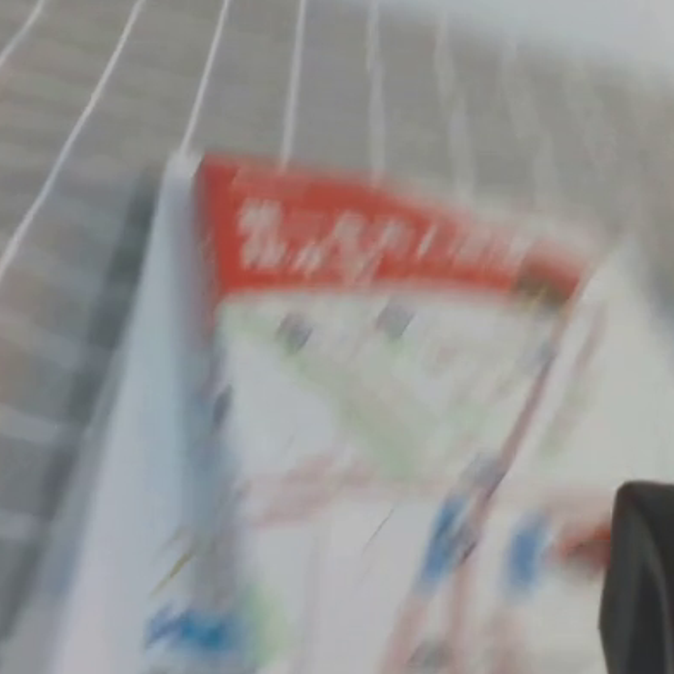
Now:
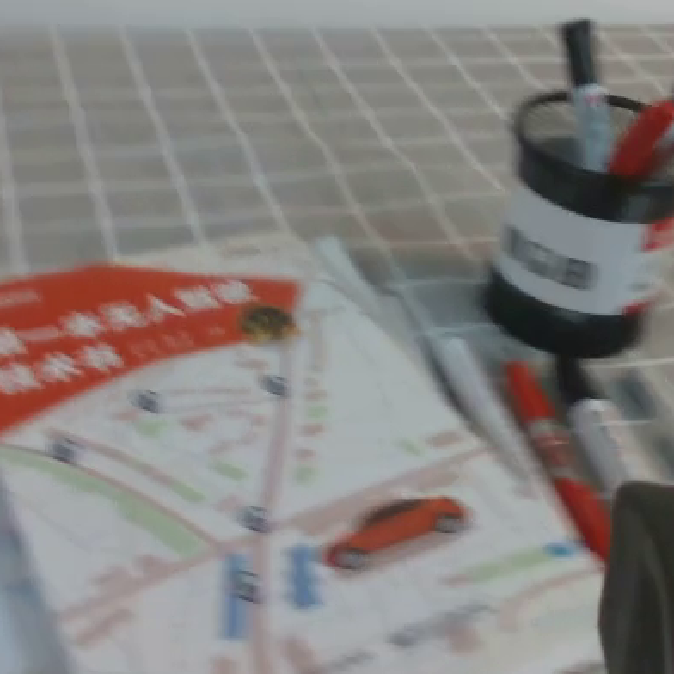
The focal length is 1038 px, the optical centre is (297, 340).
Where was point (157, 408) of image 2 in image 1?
[405, 329]
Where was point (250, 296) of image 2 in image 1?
[533, 260]
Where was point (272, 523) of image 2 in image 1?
[504, 481]
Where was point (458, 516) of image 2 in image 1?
out of view
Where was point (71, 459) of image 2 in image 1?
[301, 345]
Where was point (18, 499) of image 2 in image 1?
[233, 362]
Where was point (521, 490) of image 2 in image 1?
out of view
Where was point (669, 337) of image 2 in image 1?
out of view
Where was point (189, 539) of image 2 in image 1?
[407, 464]
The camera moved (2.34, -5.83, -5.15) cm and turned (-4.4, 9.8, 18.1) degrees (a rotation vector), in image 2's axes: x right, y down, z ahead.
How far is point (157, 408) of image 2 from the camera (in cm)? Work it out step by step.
In image 1: (405, 329)
Lens distortion: small
With the camera's turn undone = (405, 329) rotated by (4.4, -9.8, -18.1) degrees = (209, 245)
Shift in y = 245 − 408 = -163 px
Pixels from centre = 245 − 340 = -95 px
Depth = (focal length × move down − pixels from centre × move ahead) ÷ shift = (1038 × (-5.83) − (-95) × (-5.15)) ÷ (-163) = (-6051.54 − 489.25) ÷ (-163) = -6540.79 ÷ (-163) = 40.1 cm
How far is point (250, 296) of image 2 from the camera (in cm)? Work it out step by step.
In image 1: (533, 260)
Lens distortion: small
With the camera's turn undone = (533, 260) rotated by (4.4, -9.8, -18.1) degrees = (308, 142)
Shift in y = 142 − 296 = -154 px
Pixels from centre = 142 − 340 = -198 px
Depth = (focal length × move down − pixels from centre × move ahead) ÷ shift = (1038 × (-5.83) − (-198) × (-5.15)) ÷ (-154) = (-6051.54 − 1019.7) ÷ (-154) = -7071.24 ÷ (-154) = 45.9 cm
